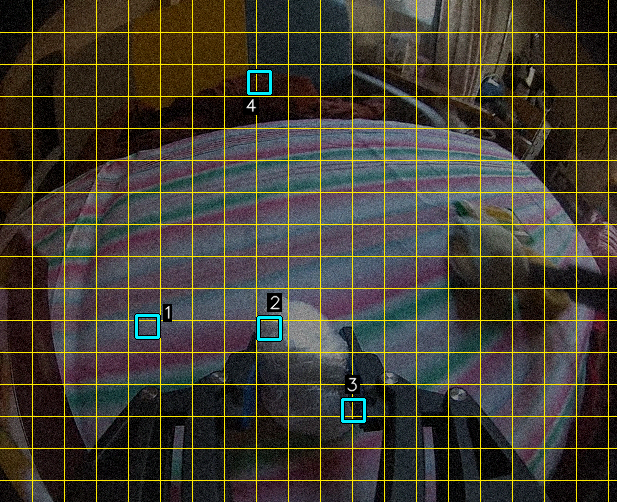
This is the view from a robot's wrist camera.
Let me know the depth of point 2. 9.7 cm
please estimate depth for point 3 7.7 cm
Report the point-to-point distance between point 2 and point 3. 4.8 cm
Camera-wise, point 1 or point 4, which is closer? point 1
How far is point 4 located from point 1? 43.3 cm
